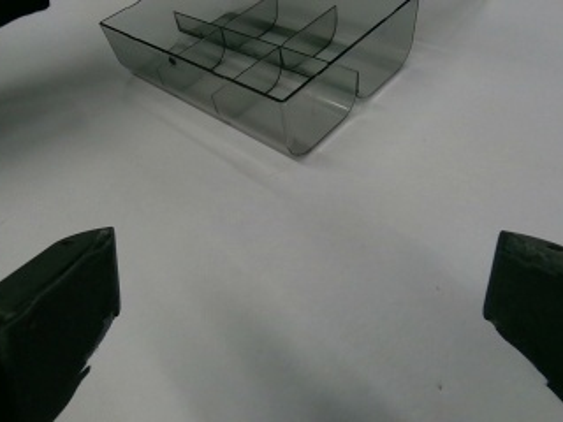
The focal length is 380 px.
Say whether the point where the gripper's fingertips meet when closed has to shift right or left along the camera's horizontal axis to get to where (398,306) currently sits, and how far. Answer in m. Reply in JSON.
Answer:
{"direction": "right", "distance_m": 0.045}

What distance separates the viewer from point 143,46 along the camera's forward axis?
23.9 cm

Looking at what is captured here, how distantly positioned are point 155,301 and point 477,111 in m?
0.202

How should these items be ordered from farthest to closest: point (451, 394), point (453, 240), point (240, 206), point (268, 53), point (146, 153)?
1. point (268, 53)
2. point (146, 153)
3. point (240, 206)
4. point (453, 240)
5. point (451, 394)

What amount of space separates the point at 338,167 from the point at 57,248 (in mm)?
159

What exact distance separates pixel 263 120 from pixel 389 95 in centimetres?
8.8

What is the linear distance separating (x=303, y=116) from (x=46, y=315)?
161 mm

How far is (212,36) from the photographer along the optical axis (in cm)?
29.9

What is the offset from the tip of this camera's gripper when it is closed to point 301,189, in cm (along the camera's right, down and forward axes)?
(0.8, -1.8, 9.3)

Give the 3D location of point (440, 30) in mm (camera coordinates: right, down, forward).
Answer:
(112, -127, 273)

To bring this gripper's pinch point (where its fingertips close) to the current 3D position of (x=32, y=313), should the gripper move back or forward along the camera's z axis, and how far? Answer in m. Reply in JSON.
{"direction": "back", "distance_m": 0.055}

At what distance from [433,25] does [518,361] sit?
0.763ft

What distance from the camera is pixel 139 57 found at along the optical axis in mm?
259

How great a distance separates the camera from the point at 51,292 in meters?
0.063

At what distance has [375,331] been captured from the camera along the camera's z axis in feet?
0.513

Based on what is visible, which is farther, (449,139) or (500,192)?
(449,139)

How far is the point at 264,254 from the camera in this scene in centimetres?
18.5

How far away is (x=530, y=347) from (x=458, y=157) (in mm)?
143

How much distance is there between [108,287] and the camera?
0.265 feet

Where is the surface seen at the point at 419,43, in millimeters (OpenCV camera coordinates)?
(95, -116, 269)

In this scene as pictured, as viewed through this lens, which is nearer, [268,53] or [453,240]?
[453,240]

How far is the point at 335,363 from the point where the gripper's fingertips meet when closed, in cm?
6.8

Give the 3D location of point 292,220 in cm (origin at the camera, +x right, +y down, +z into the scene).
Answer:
(0.5, 0.5, 19.4)

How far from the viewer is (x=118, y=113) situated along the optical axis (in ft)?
0.888

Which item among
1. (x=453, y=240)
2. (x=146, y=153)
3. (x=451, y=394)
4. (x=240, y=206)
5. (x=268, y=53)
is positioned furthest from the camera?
(x=268, y=53)

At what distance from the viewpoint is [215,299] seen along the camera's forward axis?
0.174m

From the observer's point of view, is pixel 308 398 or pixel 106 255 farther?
pixel 308 398
